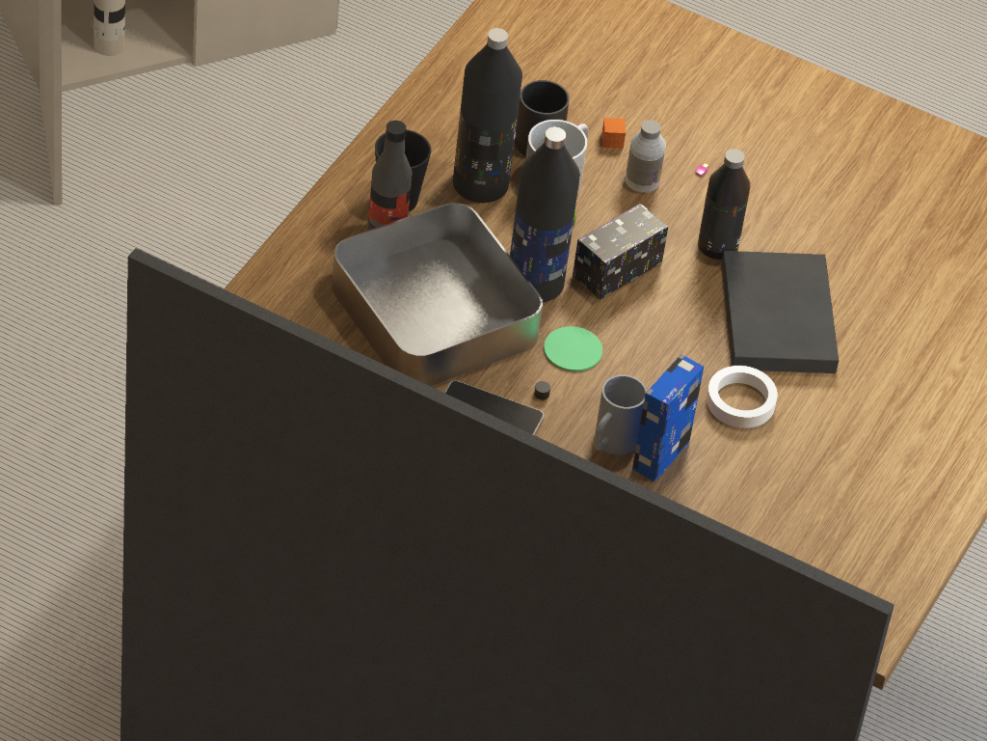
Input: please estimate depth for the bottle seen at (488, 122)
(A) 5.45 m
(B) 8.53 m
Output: (A) 5.45 m
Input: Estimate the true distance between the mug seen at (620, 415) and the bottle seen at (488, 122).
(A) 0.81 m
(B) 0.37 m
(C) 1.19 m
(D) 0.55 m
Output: (D) 0.55 m
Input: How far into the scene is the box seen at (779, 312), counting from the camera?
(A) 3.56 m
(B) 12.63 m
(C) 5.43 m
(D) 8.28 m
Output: (C) 5.43 m
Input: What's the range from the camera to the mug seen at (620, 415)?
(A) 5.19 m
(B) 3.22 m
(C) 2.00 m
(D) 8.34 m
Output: (A) 5.19 m
